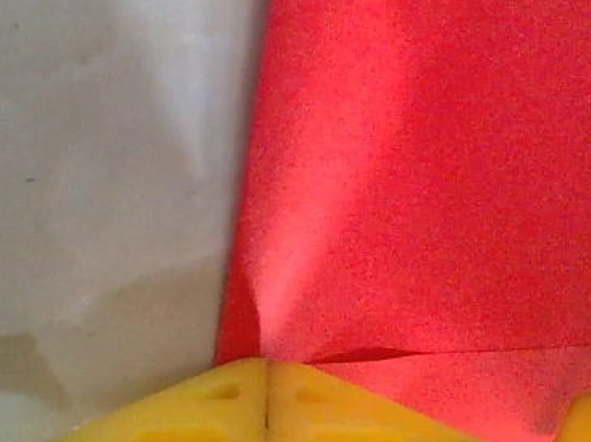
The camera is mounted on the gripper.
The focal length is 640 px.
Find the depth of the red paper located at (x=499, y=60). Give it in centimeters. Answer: About 9.5 cm.
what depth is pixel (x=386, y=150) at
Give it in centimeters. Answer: About 9.0 cm.
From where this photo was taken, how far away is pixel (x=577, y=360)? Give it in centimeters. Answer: About 13.4 cm.
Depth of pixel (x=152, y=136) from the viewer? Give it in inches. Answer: About 2.9 in.
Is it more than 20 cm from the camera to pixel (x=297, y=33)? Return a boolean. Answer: False
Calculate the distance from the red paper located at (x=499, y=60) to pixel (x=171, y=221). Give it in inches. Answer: About 2.2 in.
